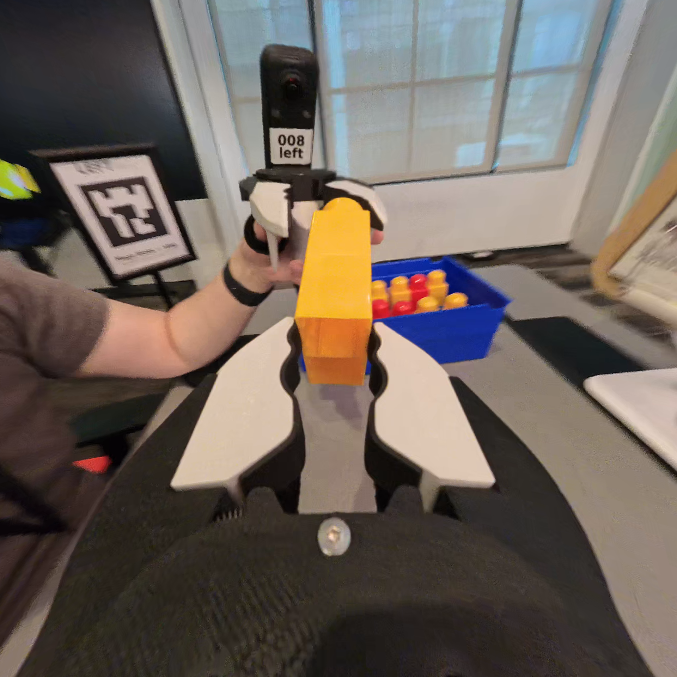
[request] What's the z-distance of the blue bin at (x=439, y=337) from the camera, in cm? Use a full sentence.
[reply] The depth of the blue bin at (x=439, y=337) is 40.0 centimeters.
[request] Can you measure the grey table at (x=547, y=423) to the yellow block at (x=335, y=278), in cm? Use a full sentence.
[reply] Taking depth into account, the grey table at (x=547, y=423) and the yellow block at (x=335, y=278) are 34.3 centimeters apart.
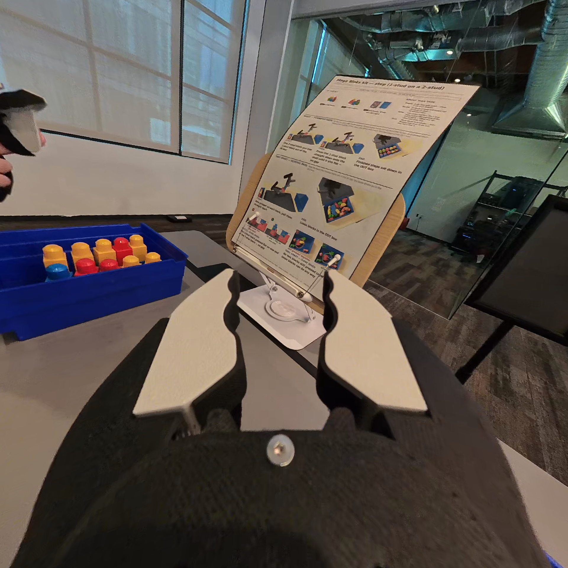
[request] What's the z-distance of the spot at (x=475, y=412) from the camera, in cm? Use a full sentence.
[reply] The depth of the spot at (x=475, y=412) is 6.1 centimeters.
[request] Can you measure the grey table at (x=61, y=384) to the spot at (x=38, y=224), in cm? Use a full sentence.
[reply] Taking depth into account, the grey table at (x=61, y=384) and the spot at (x=38, y=224) are 272.1 centimeters apart.
